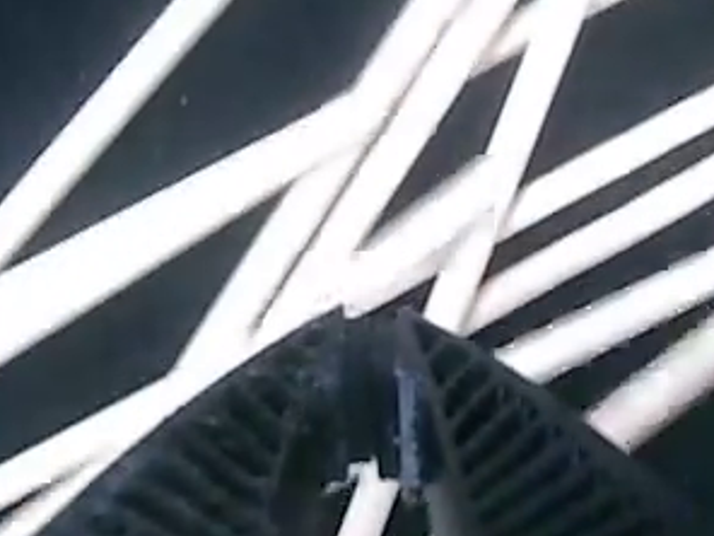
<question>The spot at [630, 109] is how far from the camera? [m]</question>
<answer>Maybe 0.154 m.</answer>
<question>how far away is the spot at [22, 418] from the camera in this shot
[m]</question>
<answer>0.165 m, roughly.</answer>
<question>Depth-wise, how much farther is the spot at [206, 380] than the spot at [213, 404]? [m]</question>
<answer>Something like 0.047 m.</answer>
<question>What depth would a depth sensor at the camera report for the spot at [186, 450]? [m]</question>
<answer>Maybe 0.109 m.</answer>
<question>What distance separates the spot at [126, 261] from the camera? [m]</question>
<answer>About 0.158 m from the camera.</answer>
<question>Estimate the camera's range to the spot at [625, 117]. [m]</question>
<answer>Somewhere near 0.154 m.</answer>
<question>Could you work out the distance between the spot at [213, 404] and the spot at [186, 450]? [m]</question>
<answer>That's roughly 0.007 m.</answer>
